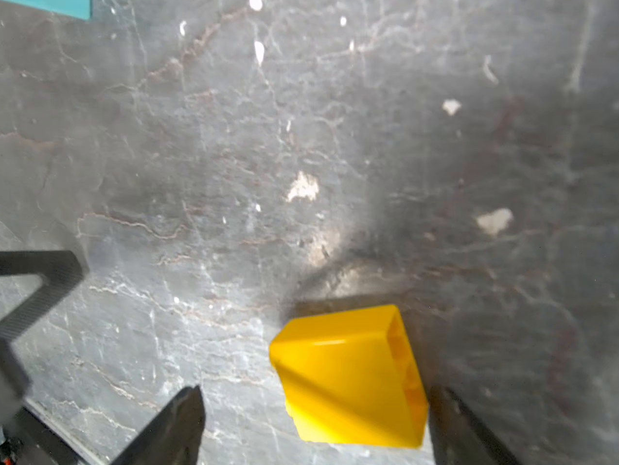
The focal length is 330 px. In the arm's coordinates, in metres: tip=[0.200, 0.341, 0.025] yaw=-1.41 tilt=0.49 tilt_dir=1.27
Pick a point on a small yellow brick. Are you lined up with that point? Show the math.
Small yellow brick: at (348, 379)
Going straight down, the gripper lands at: (322, 401)
Gap right in the image ≈ 0.008 m
Gap up in the image ≈ 0.010 m
Image right, in the arm's axes = (cos(yaw), sin(yaw)) = (cos(-1.41), sin(-1.41)) = (0.160, -0.987)
Image up, in the arm's axes = (-sin(yaw), cos(yaw)) = (0.987, 0.160)
Move = gap right · image right + gap up · image up = 0.008 · (0.160, -0.987) + 0.010 · (0.987, 0.160) = (0.011, -0.006) m
New position = tip + move = (0.200, 0.341) + (0.011, -0.006) = (0.211, 0.335) m
Length of the move = √(0.011² + (-0.006)²) = 0.013 m
Lined up (within 0.02 m)? 0.013 < 0.02, so yes
